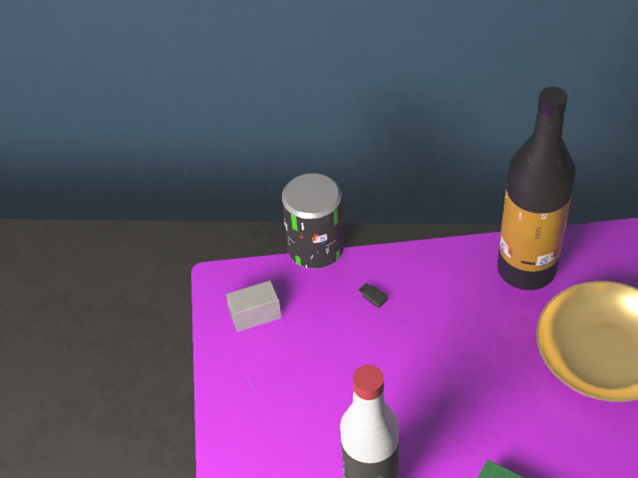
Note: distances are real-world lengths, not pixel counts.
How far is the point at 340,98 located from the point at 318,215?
1.391 ft

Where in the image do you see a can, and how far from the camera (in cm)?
[313, 220], 138.0 cm

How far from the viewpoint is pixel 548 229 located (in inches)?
52.41

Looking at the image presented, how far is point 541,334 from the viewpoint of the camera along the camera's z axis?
4.419ft

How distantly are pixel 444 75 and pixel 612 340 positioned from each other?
0.528 m

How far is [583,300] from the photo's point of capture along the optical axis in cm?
138.6

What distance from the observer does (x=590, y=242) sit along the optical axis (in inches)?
57.74

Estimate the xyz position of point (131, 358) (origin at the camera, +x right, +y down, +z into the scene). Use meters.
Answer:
(-0.231, 0.148, 1.389)

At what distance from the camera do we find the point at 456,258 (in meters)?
1.461

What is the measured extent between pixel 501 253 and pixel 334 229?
21.1 centimetres

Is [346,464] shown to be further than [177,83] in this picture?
No

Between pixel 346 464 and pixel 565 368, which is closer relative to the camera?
pixel 346 464

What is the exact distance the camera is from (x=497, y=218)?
195.9 cm

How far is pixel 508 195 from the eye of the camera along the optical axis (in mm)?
1324

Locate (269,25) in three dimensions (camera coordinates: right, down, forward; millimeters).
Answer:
(-72, -312, 1648)

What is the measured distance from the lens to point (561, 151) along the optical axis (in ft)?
4.141

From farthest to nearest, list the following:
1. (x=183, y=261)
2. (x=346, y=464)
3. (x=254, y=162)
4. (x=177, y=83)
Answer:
(x=254, y=162), (x=177, y=83), (x=183, y=261), (x=346, y=464)

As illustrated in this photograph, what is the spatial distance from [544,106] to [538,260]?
23.8 centimetres

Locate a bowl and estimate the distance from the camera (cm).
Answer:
(593, 340), 136.8 cm
